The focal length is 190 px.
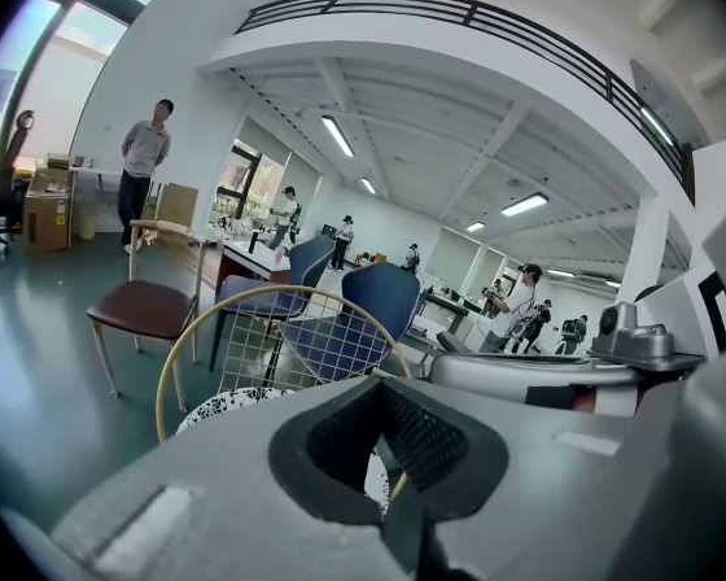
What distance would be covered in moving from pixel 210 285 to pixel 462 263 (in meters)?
5.10

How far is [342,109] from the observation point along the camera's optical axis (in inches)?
76.96

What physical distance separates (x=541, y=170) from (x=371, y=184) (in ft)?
12.66

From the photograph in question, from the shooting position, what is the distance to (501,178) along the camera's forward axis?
2.27 m

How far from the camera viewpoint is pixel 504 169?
1.99m

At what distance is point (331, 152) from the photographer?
4.24 meters

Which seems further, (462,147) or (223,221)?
(223,221)

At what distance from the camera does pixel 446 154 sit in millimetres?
2447

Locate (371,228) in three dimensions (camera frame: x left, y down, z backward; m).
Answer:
(-0.211, -1.608, -4.956)

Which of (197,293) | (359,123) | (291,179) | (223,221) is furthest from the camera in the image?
(291,179)

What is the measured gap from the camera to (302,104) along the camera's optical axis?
2.35 meters

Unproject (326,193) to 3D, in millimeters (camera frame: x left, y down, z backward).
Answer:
(1057, -2691, -5101)

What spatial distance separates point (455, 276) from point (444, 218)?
5.114ft

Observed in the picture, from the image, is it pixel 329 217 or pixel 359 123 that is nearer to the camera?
pixel 359 123

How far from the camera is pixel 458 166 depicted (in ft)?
8.55

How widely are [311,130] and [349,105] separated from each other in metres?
1.90

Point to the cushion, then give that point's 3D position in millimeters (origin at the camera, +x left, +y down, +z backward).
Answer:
(226,406), at (288, 244, -337)

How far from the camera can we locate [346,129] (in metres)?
2.71
